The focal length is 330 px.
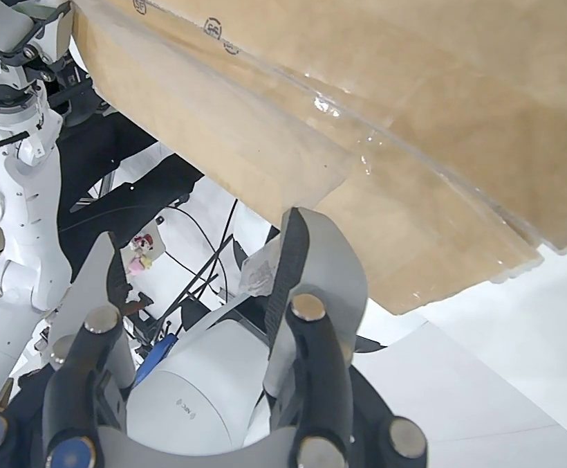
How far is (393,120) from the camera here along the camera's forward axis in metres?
0.120

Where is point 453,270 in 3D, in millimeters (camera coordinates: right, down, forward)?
(74, 17, 164)

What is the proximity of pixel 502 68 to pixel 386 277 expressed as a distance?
0.422 feet

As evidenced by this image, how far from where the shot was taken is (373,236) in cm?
18.8

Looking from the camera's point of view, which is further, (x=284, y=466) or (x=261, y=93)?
(x=261, y=93)

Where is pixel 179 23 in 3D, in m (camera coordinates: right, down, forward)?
(-0.052, -0.106, 0.156)

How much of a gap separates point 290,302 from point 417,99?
79 mm

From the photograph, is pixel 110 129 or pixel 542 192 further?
pixel 110 129

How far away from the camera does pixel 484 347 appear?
44.3cm

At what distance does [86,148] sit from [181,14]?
3.023ft

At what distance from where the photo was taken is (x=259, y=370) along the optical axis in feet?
2.026

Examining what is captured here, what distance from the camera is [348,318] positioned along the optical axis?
0.300 feet

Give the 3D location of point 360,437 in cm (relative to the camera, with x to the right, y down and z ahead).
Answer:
(1.5, 4.2, 7.3)

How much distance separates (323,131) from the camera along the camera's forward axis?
15.7 cm

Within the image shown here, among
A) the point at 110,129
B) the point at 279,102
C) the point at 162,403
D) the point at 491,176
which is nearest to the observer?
the point at 491,176

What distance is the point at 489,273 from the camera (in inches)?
5.86

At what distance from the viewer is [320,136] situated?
159 mm

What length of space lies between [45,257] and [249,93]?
1.533 feet

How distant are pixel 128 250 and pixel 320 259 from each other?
1193 millimetres

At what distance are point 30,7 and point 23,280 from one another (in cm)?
41.8

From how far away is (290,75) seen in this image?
129mm

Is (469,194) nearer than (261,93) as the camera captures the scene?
Yes

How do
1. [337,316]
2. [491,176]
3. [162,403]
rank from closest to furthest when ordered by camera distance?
1. [337,316]
2. [491,176]
3. [162,403]
